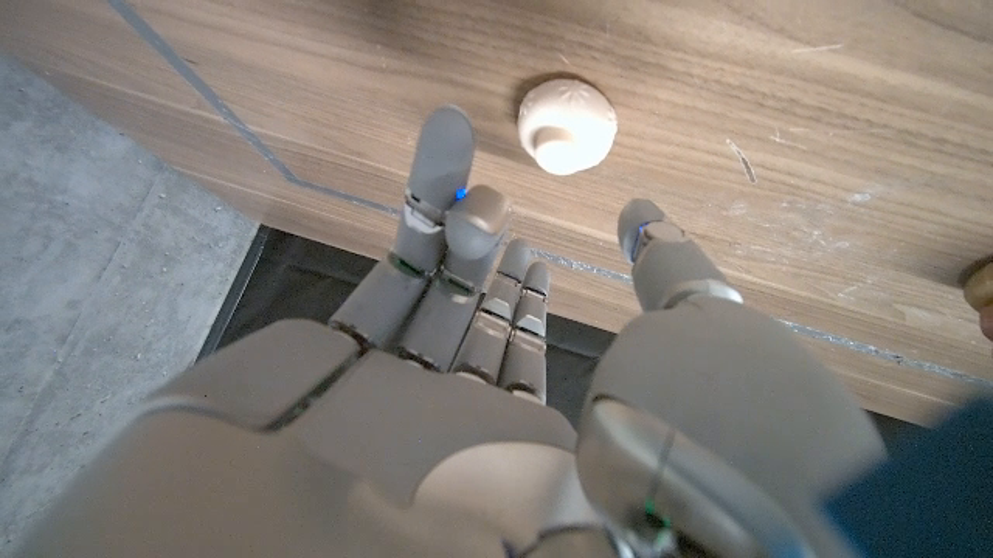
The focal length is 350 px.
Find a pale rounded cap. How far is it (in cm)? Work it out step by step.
Location: (567, 118)
Endpoints: (518, 127), (616, 127)
Size in pixels = 616 − 518 = 98 px
Physical size ≈ 4.7 cm
Distance = focal length × physical size ÷ size in pixels = 350 × 4.7 ÷ 98 = 16.8 cm
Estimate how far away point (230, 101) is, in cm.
26.5
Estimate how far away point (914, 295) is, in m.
0.240
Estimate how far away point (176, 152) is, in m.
0.406
